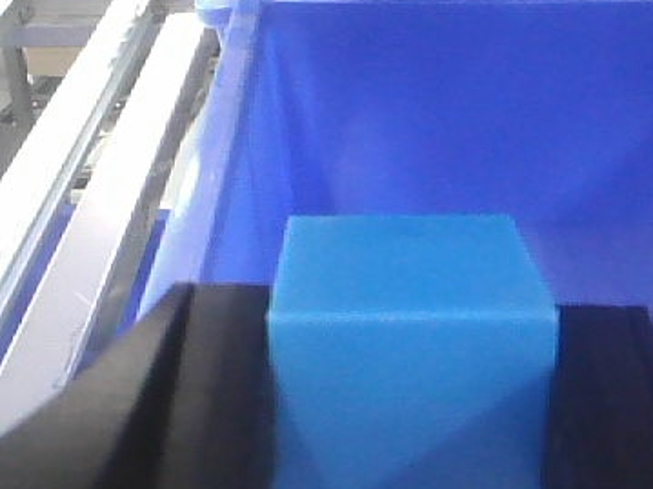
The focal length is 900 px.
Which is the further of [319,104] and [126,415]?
[319,104]

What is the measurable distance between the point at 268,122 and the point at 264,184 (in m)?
0.05

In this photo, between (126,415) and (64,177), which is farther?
(64,177)

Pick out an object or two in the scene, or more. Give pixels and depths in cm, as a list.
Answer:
- blue block (410, 406): 11.0 cm

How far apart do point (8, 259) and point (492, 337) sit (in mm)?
567

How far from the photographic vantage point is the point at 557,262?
1.920ft

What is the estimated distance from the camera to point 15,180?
68.5cm

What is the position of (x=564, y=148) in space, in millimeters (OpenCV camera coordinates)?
(156, -63, 578)

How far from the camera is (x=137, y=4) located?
909 mm

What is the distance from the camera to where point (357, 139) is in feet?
1.89

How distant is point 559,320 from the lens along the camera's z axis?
0.11 m

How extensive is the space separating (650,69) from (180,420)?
516 millimetres

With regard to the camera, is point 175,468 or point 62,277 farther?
point 62,277

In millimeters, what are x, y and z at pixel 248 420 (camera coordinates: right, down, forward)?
(-8, 18, 96)

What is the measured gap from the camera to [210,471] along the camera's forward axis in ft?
0.29

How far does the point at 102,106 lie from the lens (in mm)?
784

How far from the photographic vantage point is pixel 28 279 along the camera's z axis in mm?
638

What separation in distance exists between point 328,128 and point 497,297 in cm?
47.3
